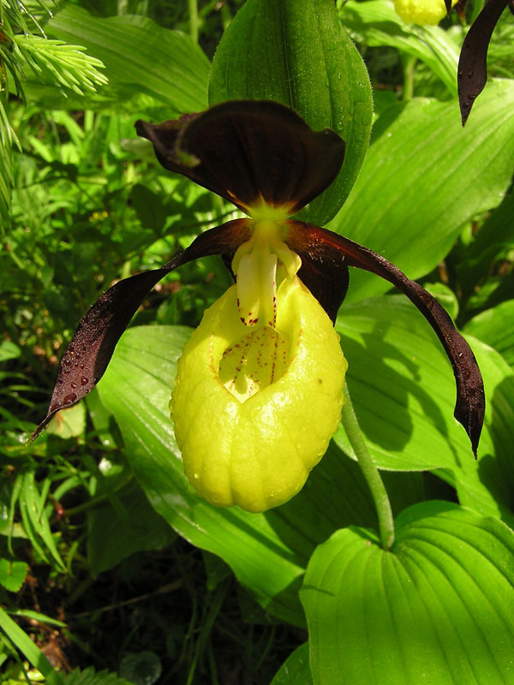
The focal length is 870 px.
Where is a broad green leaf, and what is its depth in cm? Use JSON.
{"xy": [206, 521], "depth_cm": 15.9}
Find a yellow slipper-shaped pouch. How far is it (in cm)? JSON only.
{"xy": [257, 400], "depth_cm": 12.0}
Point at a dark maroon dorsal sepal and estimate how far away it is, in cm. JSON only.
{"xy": [250, 153], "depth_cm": 11.5}
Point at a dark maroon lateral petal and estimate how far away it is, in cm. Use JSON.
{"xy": [423, 303], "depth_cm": 12.5}
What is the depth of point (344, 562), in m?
0.150
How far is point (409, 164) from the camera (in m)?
0.176
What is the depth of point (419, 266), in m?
0.178
